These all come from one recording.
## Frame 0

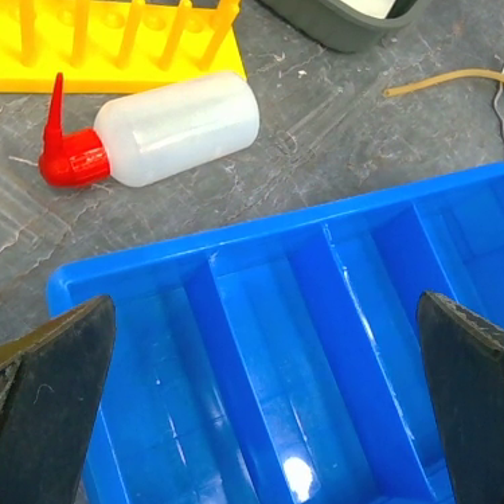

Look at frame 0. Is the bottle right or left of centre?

Left.

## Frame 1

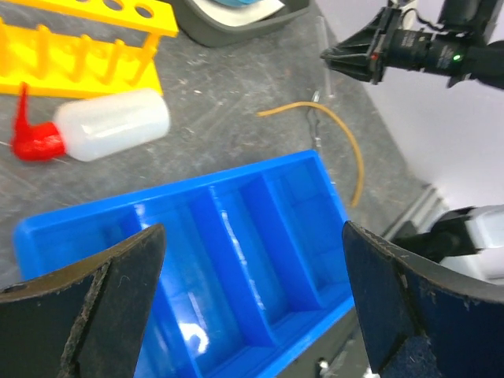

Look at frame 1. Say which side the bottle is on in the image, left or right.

Left.

